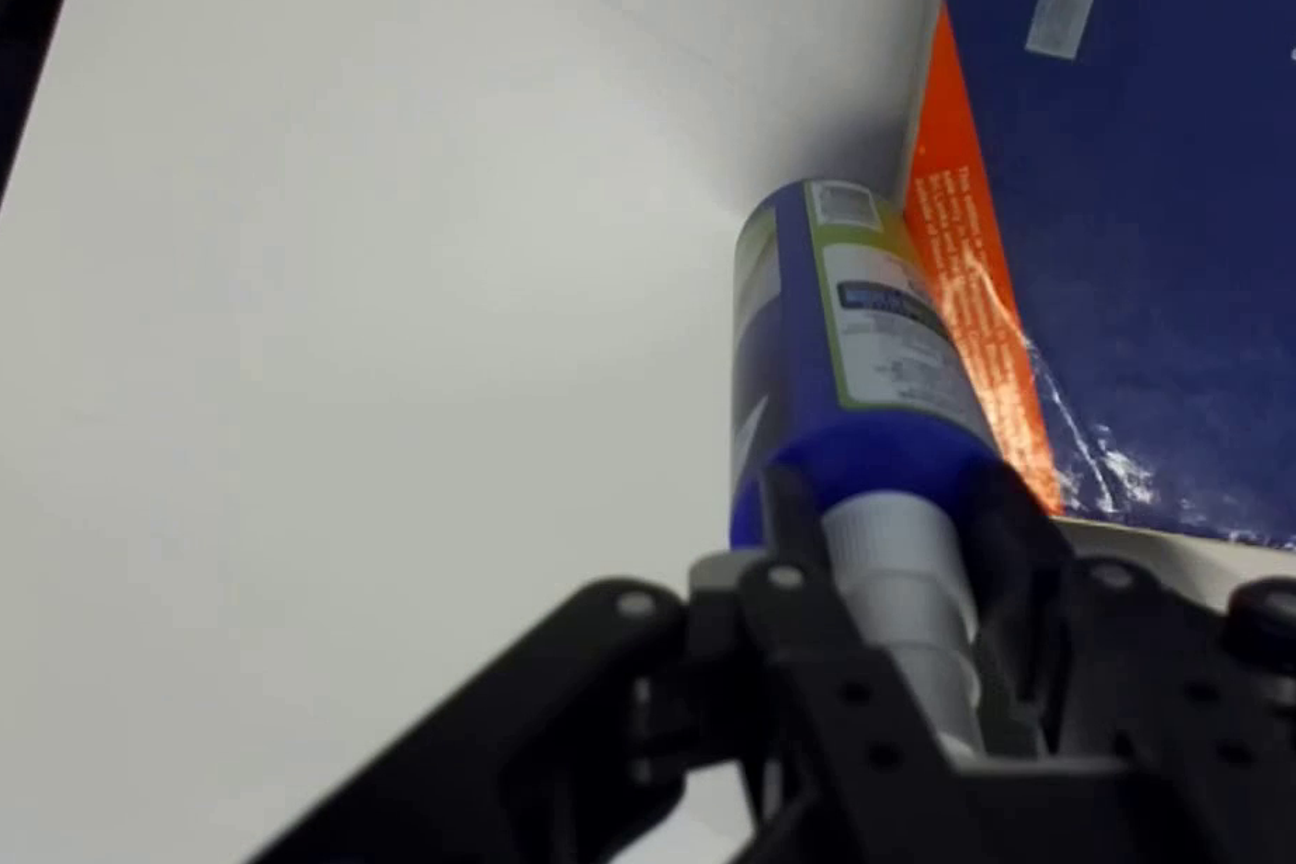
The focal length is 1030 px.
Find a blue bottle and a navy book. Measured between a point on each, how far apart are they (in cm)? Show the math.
Blue bottle: at (854, 398), depth: about 17.9 cm
Navy book: at (1247, 180), depth: about 28.6 cm
Offset across the image: about 14.0 cm
Depth offset = 28.6 - 17.9 = 10.7 cm
Distance = sqrt(offset across the image^2 + depth offset^2) = sqrt(14.0^2 + 10.7^2) = 17.6 cm
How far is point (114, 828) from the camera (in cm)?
50.4
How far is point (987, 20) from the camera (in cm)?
28.1
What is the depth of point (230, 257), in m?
0.384
